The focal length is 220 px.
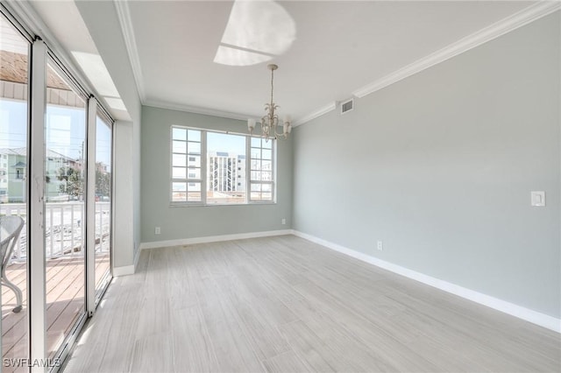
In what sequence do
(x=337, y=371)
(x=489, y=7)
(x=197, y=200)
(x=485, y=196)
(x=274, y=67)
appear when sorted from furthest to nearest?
1. (x=197, y=200)
2. (x=274, y=67)
3. (x=485, y=196)
4. (x=489, y=7)
5. (x=337, y=371)

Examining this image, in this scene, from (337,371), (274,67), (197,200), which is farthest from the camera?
(197,200)

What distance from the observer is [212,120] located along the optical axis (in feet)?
15.6

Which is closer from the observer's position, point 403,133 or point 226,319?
point 226,319

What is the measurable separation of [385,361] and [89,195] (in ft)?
8.82

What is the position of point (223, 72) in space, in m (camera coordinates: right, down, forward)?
(-0.78, -1.57, 3.09)

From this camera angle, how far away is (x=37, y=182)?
1.20m

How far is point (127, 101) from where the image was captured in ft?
8.30

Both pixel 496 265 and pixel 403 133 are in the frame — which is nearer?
pixel 496 265

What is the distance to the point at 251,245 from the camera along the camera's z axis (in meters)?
4.48

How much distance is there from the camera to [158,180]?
14.2ft

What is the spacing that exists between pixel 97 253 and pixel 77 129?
1.35 meters

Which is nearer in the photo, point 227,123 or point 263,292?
point 263,292

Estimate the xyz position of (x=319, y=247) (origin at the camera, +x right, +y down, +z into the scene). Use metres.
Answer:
(0.77, 1.20, 4.45)

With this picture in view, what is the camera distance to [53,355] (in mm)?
1457

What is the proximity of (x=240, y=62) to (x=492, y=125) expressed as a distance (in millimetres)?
2868

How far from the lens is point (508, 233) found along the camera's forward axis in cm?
218

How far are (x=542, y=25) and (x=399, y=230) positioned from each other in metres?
2.43

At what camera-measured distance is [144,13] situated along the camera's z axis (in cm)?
206

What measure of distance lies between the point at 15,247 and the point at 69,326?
104cm

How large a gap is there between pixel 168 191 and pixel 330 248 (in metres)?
3.35

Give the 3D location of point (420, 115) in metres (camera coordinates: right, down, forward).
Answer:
(1.81, -0.92, 2.91)

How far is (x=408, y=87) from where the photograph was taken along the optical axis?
3037mm
